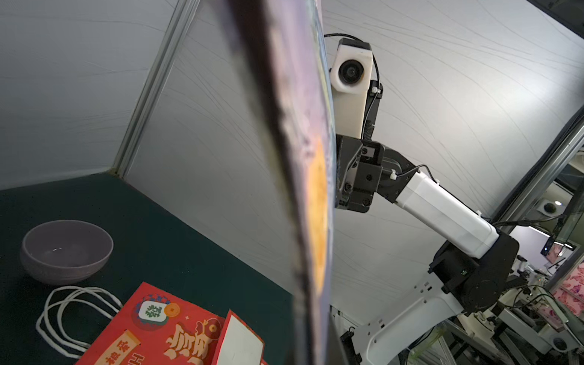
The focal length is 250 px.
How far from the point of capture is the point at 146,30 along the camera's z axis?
0.669 m

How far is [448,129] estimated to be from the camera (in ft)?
2.117

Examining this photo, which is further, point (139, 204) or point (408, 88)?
point (139, 204)

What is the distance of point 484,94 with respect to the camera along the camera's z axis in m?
0.613

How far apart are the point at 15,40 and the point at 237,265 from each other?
0.599 metres

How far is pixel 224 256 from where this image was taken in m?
0.728

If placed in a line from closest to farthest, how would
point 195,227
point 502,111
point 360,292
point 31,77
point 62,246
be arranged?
point 62,246 → point 31,77 → point 502,111 → point 360,292 → point 195,227

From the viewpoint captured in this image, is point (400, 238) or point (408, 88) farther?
point (400, 238)

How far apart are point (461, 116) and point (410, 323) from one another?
20.00 inches

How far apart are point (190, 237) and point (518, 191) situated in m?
0.898

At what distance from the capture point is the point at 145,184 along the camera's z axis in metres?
0.838

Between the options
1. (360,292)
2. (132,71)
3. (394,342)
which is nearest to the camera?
(394,342)

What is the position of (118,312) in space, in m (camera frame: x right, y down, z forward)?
(-0.281, 0.199, 0.441)

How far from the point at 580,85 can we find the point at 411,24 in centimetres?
44.0

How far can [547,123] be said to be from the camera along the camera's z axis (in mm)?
594

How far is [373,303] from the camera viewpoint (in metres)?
0.768

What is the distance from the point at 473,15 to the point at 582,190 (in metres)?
0.446

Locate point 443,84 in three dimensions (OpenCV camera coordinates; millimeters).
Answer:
(397, -240, 630)

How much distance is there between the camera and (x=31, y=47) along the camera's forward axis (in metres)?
0.491

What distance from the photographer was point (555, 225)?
468mm

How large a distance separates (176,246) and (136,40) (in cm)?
48.8

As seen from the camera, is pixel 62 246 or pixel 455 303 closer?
pixel 455 303

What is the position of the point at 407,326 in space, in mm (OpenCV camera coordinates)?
(200, 232, 418)
